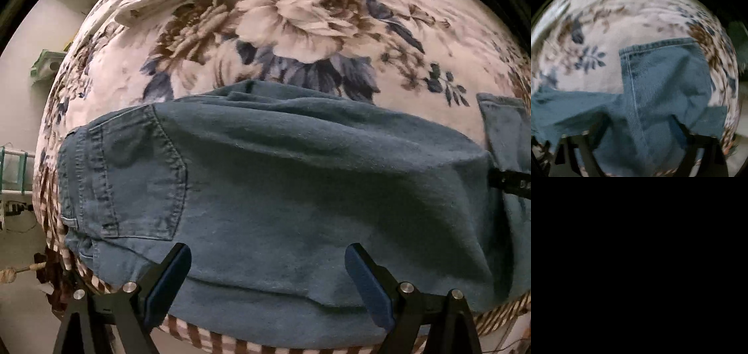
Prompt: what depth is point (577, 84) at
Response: 14.0 cm.

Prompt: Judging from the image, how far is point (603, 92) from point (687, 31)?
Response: 25.1 cm.

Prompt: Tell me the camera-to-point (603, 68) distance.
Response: 14.3 cm.

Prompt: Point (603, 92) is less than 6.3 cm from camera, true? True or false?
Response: False.

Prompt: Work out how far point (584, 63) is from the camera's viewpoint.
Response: 14.0 cm.

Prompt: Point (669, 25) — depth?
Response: 14.8 cm.

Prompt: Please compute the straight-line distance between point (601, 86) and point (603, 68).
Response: 3.3 cm.

